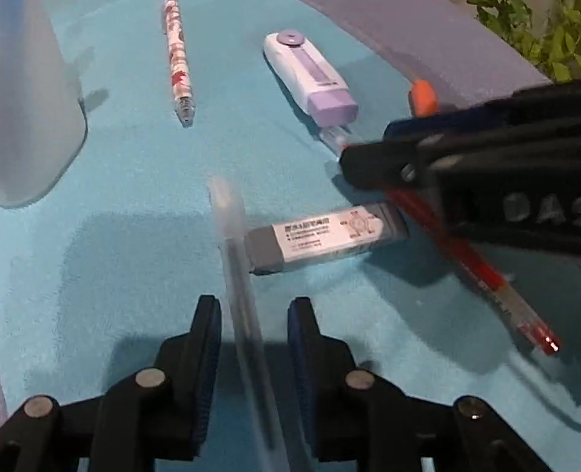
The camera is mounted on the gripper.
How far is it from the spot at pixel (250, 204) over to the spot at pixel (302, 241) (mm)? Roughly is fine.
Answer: 29
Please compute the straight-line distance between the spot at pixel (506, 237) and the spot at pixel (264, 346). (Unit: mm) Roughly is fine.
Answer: 86
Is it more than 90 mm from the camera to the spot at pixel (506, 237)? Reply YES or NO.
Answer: NO
